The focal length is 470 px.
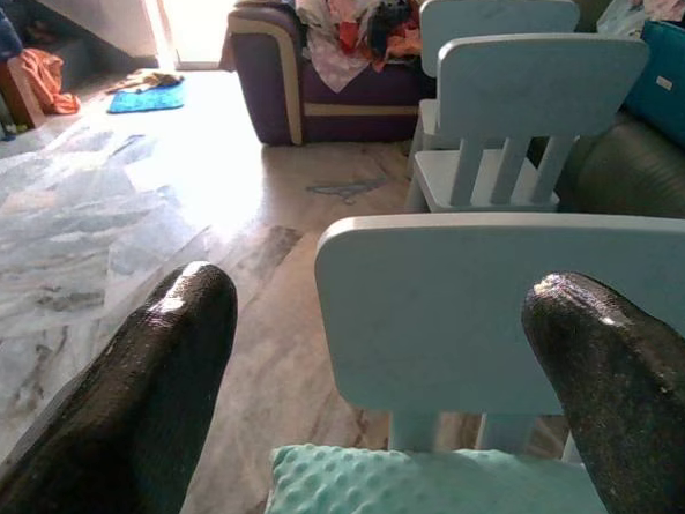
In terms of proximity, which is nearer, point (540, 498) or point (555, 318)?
point (555, 318)

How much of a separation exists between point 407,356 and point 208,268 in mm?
337

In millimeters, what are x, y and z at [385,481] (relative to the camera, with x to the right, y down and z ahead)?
(37, 196, 406)

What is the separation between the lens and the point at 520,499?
1.265 ft

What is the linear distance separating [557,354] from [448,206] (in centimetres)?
97.9

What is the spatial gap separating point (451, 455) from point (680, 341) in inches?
16.04

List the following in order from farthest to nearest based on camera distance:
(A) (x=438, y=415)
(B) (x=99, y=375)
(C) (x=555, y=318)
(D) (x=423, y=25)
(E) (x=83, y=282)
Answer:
(E) (x=83, y=282) > (D) (x=423, y=25) > (A) (x=438, y=415) > (C) (x=555, y=318) > (B) (x=99, y=375)

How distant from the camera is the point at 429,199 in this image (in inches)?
43.66

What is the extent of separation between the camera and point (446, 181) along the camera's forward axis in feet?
3.664

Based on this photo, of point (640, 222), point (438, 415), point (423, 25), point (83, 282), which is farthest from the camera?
point (83, 282)

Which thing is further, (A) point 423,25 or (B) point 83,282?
(B) point 83,282

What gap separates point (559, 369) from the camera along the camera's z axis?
0.293 feet

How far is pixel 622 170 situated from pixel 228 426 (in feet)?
3.166

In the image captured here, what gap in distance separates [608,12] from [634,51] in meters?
0.743

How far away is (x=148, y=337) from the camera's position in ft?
0.235

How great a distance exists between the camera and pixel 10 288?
4.295 feet

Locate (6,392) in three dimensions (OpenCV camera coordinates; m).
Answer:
(-0.738, 0.297, 1.042)

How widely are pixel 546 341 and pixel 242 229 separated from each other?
4.779ft

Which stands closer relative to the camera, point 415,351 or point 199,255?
point 415,351

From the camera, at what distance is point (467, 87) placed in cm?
84.3

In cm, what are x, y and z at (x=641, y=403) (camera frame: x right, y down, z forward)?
(4.3, 2.1, 6.7)

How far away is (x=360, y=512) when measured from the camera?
14.96 inches

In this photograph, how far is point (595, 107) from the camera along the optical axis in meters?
0.888
